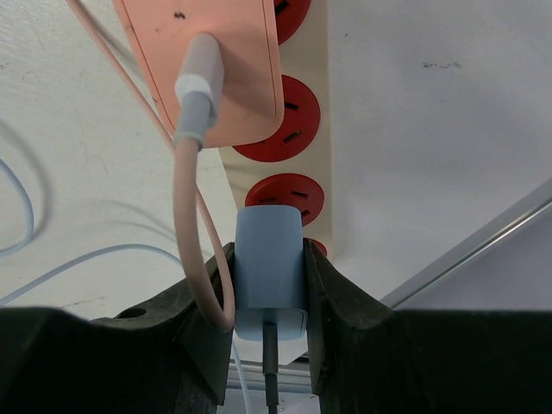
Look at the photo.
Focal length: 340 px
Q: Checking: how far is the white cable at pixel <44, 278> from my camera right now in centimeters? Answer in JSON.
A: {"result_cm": 22.8}
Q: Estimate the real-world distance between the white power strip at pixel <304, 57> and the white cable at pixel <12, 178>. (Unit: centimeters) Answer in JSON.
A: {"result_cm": 15.1}
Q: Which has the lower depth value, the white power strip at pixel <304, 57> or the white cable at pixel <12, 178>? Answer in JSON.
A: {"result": "white power strip"}
